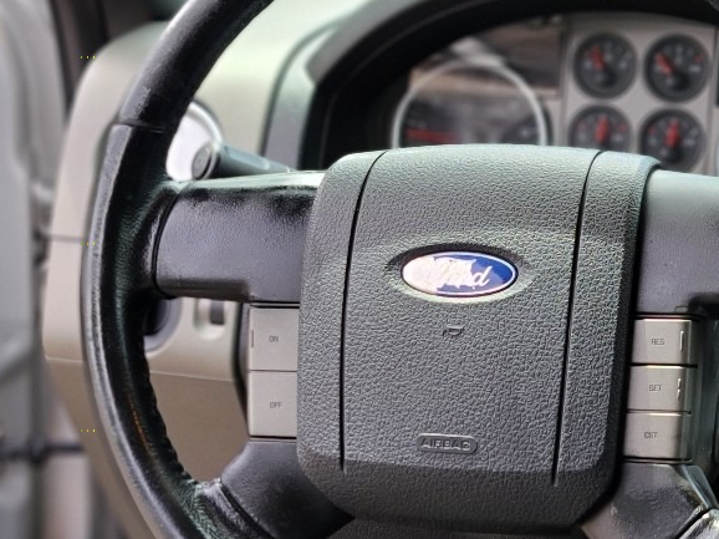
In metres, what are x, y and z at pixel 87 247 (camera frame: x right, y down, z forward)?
(-0.19, -0.02, 0.92)

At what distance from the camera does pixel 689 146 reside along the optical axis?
4.18 feet

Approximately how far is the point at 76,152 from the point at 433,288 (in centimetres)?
67

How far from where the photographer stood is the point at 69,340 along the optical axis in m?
1.34

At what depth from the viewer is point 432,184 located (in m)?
0.90

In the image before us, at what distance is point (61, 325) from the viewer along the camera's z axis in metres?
1.35

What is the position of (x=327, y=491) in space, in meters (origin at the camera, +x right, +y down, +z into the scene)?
(-0.02, 0.16, 0.89)

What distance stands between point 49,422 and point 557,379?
115 centimetres

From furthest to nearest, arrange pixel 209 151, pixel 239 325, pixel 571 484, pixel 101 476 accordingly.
pixel 101 476
pixel 239 325
pixel 209 151
pixel 571 484

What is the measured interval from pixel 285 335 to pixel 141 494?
0.15 m

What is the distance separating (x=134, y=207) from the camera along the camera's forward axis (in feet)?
3.06

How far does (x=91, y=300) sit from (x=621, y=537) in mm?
402

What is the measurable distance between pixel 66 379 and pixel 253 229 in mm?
522

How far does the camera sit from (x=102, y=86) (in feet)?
4.68

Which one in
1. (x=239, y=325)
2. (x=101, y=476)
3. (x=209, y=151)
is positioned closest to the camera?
(x=209, y=151)

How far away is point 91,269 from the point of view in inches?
35.7

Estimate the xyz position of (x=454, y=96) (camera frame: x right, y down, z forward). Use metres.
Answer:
(0.11, -0.19, 1.39)

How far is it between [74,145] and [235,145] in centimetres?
20

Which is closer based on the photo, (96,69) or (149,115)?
(149,115)

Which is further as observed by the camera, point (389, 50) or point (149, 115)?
point (389, 50)

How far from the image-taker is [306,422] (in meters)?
0.89

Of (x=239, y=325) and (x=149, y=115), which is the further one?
(x=239, y=325)

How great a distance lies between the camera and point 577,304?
825 millimetres
